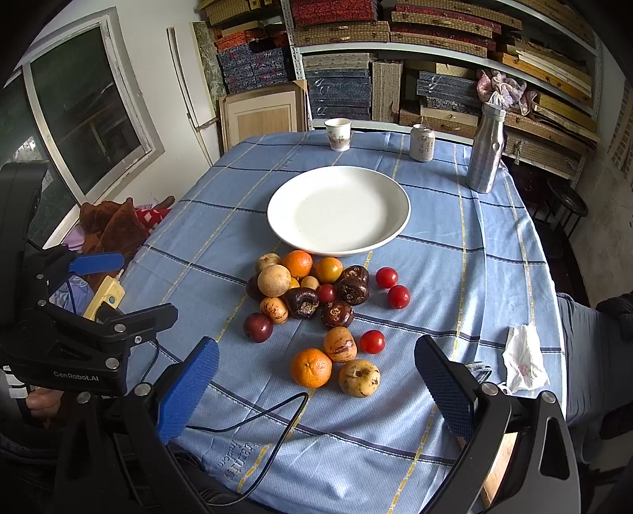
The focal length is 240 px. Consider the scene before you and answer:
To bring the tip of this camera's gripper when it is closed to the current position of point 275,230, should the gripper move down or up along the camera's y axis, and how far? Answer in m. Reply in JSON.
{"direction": "up", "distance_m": 0.101}

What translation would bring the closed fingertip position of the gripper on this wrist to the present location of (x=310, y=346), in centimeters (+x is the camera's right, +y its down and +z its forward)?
(-1.1, 6.4, 17.7)

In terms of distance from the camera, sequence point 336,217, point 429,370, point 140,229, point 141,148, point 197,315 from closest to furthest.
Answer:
1. point 429,370
2. point 197,315
3. point 336,217
4. point 140,229
5. point 141,148

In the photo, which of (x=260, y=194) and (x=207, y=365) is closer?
(x=207, y=365)

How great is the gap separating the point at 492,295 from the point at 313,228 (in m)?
0.323

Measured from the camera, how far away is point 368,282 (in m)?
0.342

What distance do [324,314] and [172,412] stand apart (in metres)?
0.253

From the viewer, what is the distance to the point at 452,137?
1.114 metres

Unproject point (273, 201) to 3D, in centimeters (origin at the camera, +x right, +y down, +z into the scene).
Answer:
(-8.6, -13.0, 44.8)

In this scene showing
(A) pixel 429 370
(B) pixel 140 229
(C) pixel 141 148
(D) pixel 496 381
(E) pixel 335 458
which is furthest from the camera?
(C) pixel 141 148

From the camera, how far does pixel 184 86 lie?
1.052 meters

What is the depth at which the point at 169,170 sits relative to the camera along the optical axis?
122.5cm

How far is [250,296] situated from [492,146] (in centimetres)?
54.7

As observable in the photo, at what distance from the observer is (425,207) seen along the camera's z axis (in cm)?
44.1

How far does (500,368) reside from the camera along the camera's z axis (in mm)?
239

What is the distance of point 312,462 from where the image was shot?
205mm

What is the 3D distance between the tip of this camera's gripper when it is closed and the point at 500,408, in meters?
0.097

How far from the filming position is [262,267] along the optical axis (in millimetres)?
359

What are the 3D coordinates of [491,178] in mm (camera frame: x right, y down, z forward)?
(392, -207, 418)

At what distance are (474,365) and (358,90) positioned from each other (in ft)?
4.864

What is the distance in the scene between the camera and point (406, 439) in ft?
0.698

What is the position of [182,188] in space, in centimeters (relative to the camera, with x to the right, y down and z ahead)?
(-89.3, -53.4, 136.7)

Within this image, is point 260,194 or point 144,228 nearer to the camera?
point 260,194

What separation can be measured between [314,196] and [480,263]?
339mm

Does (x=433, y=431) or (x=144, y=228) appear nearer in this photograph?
(x=433, y=431)

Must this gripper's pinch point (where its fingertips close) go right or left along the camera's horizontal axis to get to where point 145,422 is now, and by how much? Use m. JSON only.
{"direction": "left", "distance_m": 0.055}

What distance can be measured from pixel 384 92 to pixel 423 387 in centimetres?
147.9
